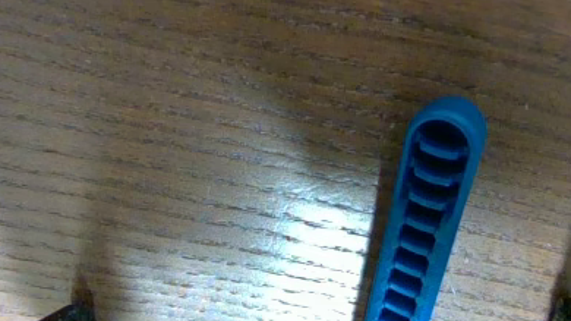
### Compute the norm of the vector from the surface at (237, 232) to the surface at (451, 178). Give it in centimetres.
3.9 cm

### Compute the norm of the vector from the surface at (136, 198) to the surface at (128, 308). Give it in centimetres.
2.6 cm

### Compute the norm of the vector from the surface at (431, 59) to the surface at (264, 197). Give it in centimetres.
3.6 cm

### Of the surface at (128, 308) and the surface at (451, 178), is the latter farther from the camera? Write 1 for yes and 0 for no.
0

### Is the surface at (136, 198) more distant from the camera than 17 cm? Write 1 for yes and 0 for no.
0

